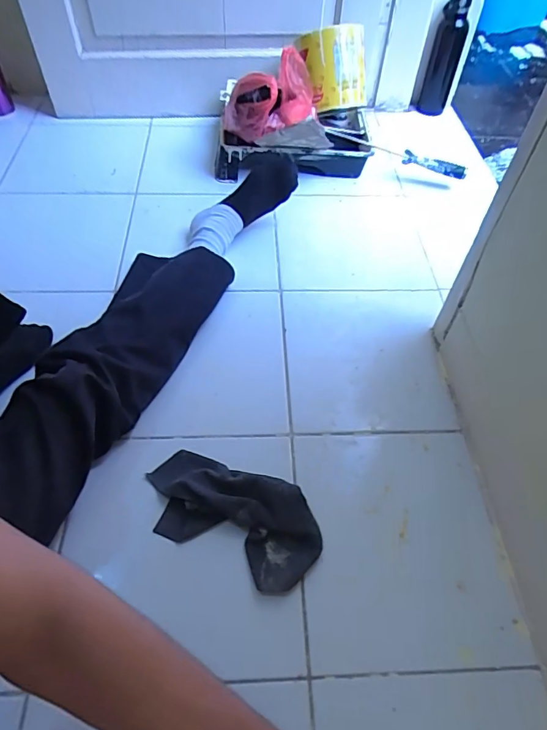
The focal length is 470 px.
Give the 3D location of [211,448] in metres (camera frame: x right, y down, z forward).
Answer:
(-0.088, 0.118, 0.671)

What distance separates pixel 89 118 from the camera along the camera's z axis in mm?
1198

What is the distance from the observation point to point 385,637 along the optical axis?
0.600 m

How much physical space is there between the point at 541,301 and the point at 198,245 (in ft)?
1.848

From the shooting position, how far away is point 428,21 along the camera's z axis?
3.932 ft

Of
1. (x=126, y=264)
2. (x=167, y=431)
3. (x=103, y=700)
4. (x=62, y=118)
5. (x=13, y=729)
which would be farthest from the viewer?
(x=62, y=118)

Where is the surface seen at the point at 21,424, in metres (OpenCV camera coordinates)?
(-0.301, 0.071, 0.565)

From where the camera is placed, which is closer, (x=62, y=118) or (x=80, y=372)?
(x=80, y=372)

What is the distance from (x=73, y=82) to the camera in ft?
3.769

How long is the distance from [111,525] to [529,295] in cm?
65.2

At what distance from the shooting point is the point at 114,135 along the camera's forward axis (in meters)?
1.172

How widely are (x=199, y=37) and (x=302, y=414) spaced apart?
3.196 ft

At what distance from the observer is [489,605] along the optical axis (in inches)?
22.37

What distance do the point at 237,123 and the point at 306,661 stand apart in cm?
93.8

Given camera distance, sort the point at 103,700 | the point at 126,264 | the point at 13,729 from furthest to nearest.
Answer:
1. the point at 126,264
2. the point at 13,729
3. the point at 103,700

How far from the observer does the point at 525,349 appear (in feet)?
2.413

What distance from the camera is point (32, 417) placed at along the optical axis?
56.7cm

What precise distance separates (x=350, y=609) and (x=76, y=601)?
43.3cm

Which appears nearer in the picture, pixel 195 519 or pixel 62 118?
pixel 195 519

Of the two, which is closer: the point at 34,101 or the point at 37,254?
the point at 37,254

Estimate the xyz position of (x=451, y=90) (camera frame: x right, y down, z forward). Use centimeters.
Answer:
(48.6, -74.7, 128.8)

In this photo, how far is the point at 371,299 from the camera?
867 millimetres

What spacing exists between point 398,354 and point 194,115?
86.8cm
